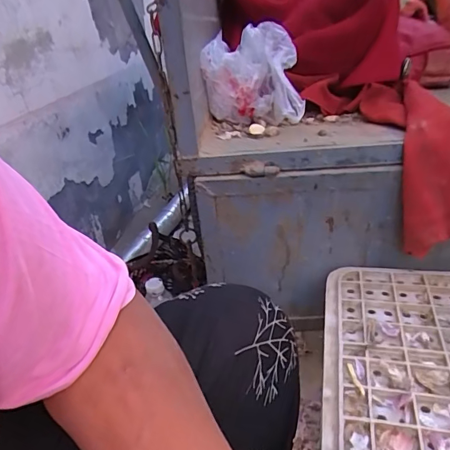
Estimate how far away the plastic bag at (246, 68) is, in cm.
66.8
